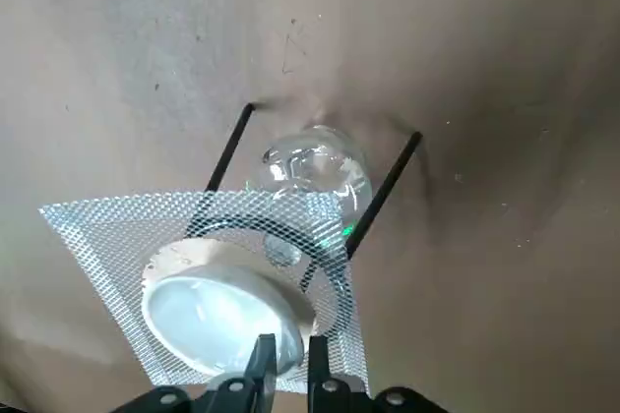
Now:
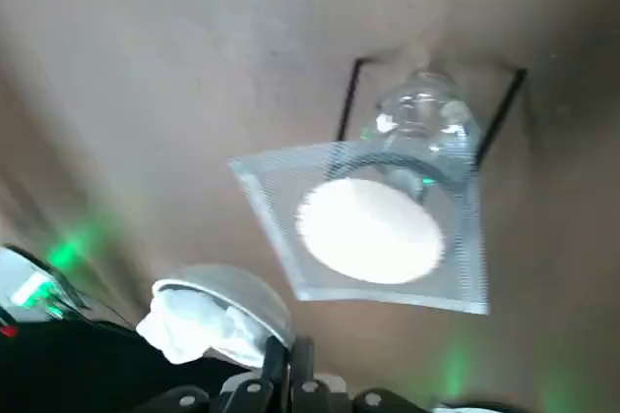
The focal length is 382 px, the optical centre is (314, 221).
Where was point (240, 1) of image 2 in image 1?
[117, 25]
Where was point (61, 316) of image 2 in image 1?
out of view
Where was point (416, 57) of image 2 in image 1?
[311, 108]
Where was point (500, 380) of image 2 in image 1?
out of view
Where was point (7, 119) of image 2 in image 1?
out of view
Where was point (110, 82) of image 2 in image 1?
out of view
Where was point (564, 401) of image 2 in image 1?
out of view
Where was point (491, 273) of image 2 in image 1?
[393, 345]
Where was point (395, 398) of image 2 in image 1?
on the gripper
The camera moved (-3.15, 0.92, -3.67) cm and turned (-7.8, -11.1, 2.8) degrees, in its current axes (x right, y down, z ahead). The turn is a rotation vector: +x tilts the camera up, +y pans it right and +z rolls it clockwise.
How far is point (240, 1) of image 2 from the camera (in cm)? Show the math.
Match in image 1: (117, 25)
Lens distortion: small
Corrected for the turn = (117, 25) rotated by (7.8, 11.1, -2.8) degrees = (182, -18)
Parallax in x = 182 - 240 = -58 px
Pixels from centre = 182 - 314 = -132 px
Depth = (focal length × move right - pixels from centre × move ahead) / parallax = (382 × (-3.15) - (-132) × (-3.67)) / (-58) = (-1203.3 - 484.44) / (-58) = -1687.74 / (-58) = 29.1 cm
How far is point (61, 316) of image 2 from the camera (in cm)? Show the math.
Match in image 1: out of view, so can't triangulate
Depth ≈ 93.4 cm
